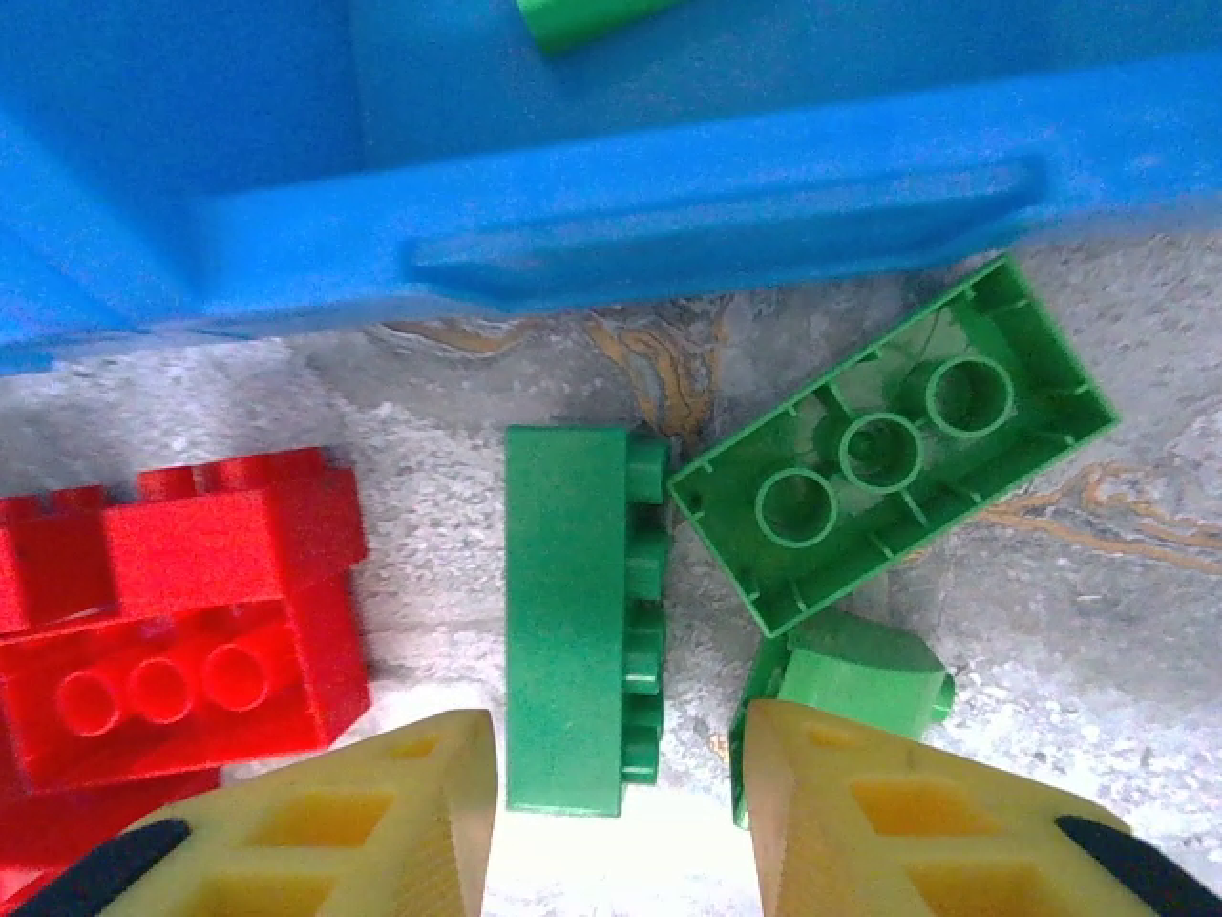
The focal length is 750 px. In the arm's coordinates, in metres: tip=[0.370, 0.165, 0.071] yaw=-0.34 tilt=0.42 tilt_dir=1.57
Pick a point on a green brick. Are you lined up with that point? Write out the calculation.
Green brick: at (575, 633)
Going straight down, the gripper lands at: (646, 669)
Offset right in the picture ≈ -0.010 m
Offset up in the picture ≈ 0.007 m
Picture right, in the arm's axes = (cos(yaw), sin(yaw)) = (cos(-0.34), sin(-0.34)) = (0.943, -0.333)
Picture up, in the arm's axes = (-sin(yaw), cos(yaw)) = (0.333, 0.943)
Move = offset right × picture right + offset up × picture up = -0.010 × (0.943, -0.333) + 0.007 × (0.333, 0.943) = (-0.007, 0.010) m
Goal = tip + move = (0.370, 0.165) + (-0.007, 0.010) = (0.363, 0.175) m
Distance to move = √((-0.007)² + 0.010²) = 0.012 m
Lined up (within 0.02 m)? 0.012 < 0.02, so yes
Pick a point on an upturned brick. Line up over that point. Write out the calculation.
Upturned brick: at (888, 461)
Going straight down, the gripper lands at: (646, 669)
Offset right in the picture ≈ 0.041 m
Offset up in the picture ≈ 0.033 m
Picture right, in the arm's axes = (cos(yaw), sin(yaw)) = (cos(-0.34), sin(-0.34)) = (0.943, -0.333)
Picture up, in the arm's axes = (-sin(yaw), cos(yaw)) = (0.333, 0.943)
Move = offset right × picture right + offset up × picture up = 0.041 × (0.943, -0.333) + 0.033 × (0.333, 0.943) = (0.050, 0.017) m
Goal = tip + move = (0.370, 0.165) + (0.050, 0.017) = (0.420, 0.182) m
Distance to move = √(0.050² + 0.017²) = 0.053 m
Lined up already (within 0.02 m)? 0.053 ≥ 0.02, so no
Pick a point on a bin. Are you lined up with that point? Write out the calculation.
Bin: at (726, 213)
Going straight down, the gripper lands at: (646, 669)
Offset right in the picture ≈ 0.014 m
Offset up in the picture ≈ 0.064 m
Picture right, in the arm's axes = (cos(yaw), sin(yaw)) = (cos(-0.34), sin(-0.34)) = (0.943, -0.333)
Picture up, in the arm's axes = (-sin(yaw), cos(yaw)) = (0.333, 0.943)
Move = offset right × picture right + offset up × picture up = 0.014 × (0.943, -0.333) + 0.064 × (0.333, 0.943) = (0.035, 0.056) m
Goal = tip + move = (0.370, 0.165) + (0.035, 0.056) = (0.405, 0.221) m
Distance to move = √(0.035² + 0.056²) = 0.066 m
Lined up (within 0.02 m)? 0.066 ≥ 0.02, so no
